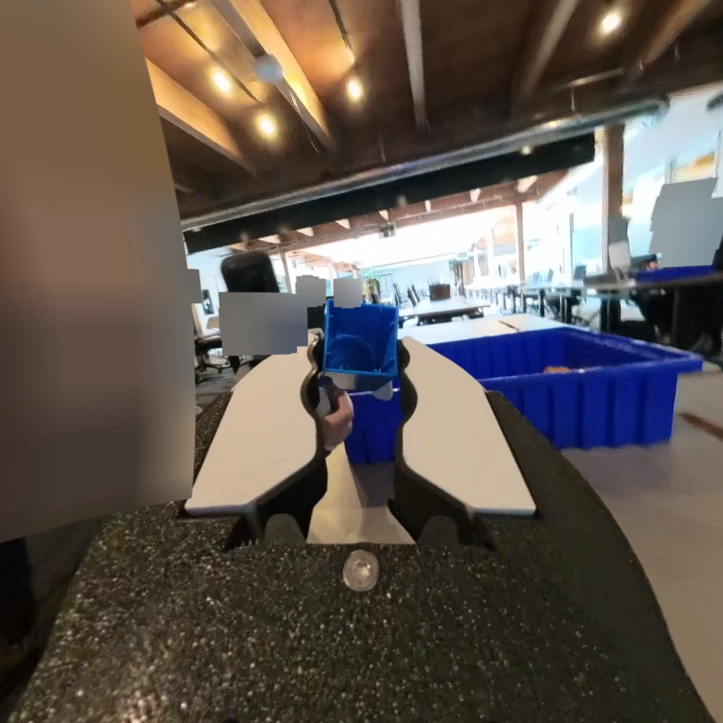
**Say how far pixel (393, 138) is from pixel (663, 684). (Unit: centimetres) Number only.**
548

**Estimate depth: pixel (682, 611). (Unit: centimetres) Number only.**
19

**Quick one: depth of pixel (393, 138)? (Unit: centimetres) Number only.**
441

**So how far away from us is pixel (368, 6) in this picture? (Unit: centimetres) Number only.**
268

